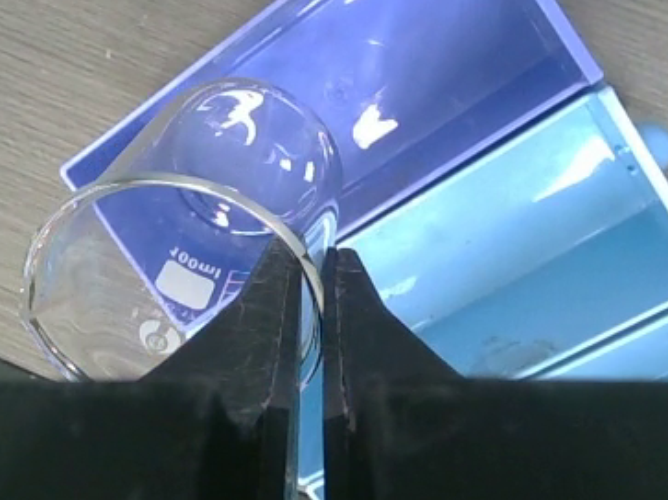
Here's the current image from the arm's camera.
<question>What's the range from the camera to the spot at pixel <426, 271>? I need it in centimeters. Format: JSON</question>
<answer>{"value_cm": 31.8}</answer>
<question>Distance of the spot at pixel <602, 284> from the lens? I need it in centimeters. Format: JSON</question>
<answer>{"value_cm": 26.6}</answer>
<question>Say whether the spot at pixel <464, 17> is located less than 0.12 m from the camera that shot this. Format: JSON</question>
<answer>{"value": false}</answer>
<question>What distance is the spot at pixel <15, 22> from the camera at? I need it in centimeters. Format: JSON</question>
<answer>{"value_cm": 30.4}</answer>
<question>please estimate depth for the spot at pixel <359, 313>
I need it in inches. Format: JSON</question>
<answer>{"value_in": 4.1}</answer>
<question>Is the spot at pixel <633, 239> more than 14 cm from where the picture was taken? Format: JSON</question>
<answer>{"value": true}</answer>
